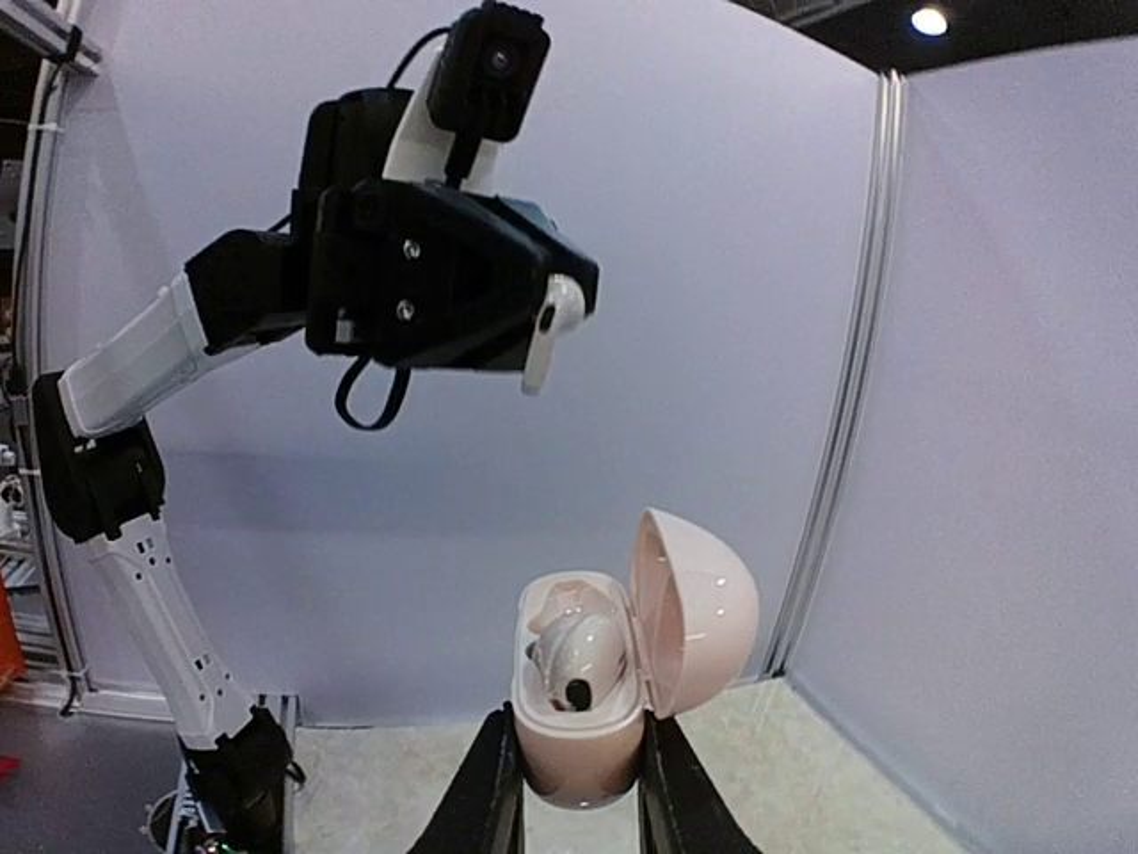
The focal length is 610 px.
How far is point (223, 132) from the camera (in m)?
0.48
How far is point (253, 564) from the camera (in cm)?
60.3
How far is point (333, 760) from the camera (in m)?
0.57
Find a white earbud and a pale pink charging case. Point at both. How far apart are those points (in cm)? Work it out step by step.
White earbud: at (578, 653), depth ≈ 8.2 cm
Pale pink charging case: at (689, 618), depth ≈ 7.8 cm
Offset in the image plane ≈ 1.6 cm
Depth offset = 8.2 − 7.8 = 0.4 cm
Distance = √(offset in the image plane² + depth offset²) = √(1.6² + 0.4²) = 1.6 cm
